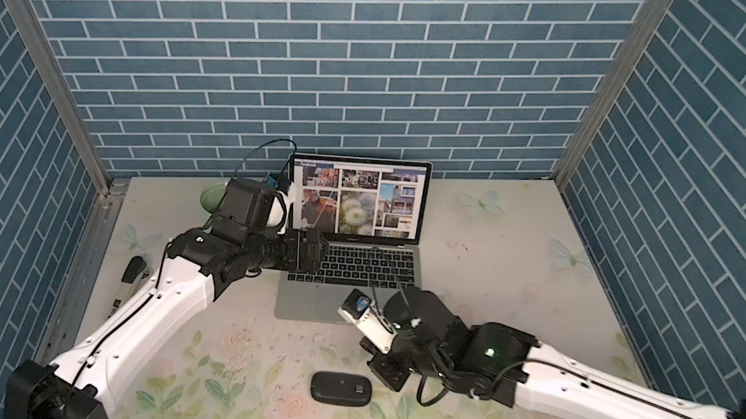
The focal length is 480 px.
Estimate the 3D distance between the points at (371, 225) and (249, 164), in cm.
36.9
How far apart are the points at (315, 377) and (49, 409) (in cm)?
51.6
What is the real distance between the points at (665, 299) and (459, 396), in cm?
43.1
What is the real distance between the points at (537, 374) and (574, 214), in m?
0.858
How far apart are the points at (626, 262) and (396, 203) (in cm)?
50.7
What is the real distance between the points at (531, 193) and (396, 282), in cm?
48.0
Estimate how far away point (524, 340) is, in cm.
53.9
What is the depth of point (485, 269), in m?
1.060
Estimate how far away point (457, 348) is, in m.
0.578
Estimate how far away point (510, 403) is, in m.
0.529
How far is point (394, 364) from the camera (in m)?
0.669
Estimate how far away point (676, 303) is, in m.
0.873
